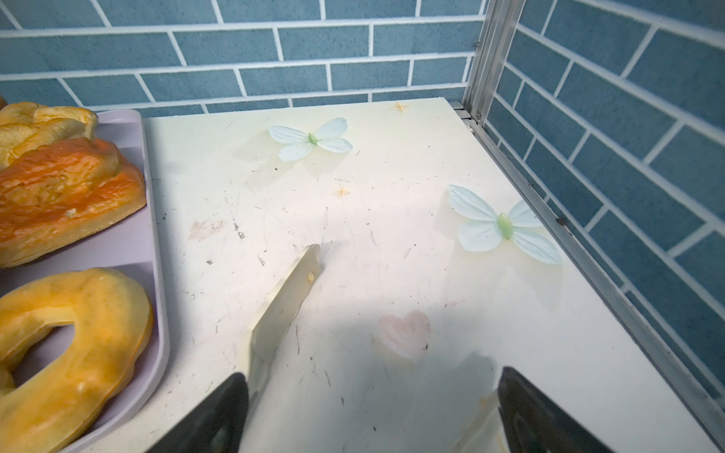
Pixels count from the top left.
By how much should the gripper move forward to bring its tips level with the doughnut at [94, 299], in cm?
6.2 cm
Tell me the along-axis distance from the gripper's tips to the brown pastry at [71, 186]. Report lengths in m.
0.147 m
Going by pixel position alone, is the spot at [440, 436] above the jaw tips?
no
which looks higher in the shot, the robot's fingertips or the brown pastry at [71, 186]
the brown pastry at [71, 186]
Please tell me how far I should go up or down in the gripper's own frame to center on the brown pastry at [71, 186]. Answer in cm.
2.8 cm up
